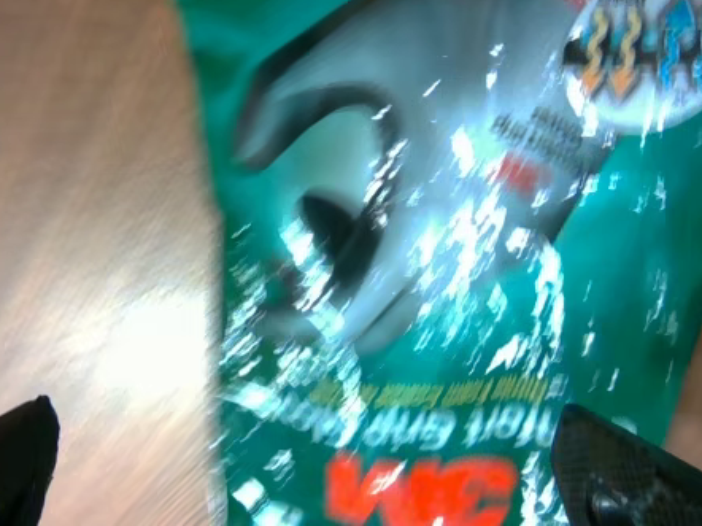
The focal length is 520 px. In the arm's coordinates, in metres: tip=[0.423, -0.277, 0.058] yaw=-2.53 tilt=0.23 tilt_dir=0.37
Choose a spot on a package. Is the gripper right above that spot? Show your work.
Package: at (469, 224)
Going straight down, the gripper lands at: (357, 272)
Offset right in the image ≈ 0.030 m
Offset up in the image ≈ 0.023 m
Image right, in the arm's axes = (cos(yaw), sin(yaw)) = (cos(-2.53), sin(-2.53)) = (-0.819, -0.574)
Image up, in the arm's axes = (-sin(yaw), cos(yaw)) = (0.574, -0.819)
Move = offset right * image right + offset up * image up = 0.030 * (-0.819, -0.574) + 0.023 * (0.574, -0.819) = (-0.011, -0.036) m
Goal = tip + move = (0.423, -0.277) + (-0.011, -0.036) = (0.412, -0.313) m
Distance to move = sqrt((-0.011)^2 + (-0.036)^2) = 0.038 m
Lined up (within 0.02 m)? 0.038 >= 0.02, so no
